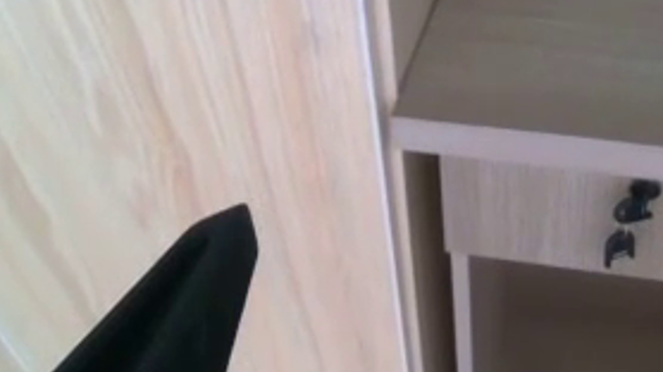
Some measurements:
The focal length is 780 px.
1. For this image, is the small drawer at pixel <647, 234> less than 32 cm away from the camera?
nope
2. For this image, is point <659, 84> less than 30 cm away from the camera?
nope
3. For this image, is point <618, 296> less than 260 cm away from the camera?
yep
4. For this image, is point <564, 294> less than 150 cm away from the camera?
yep
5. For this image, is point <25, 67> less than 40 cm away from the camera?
nope
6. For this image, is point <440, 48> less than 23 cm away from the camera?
nope
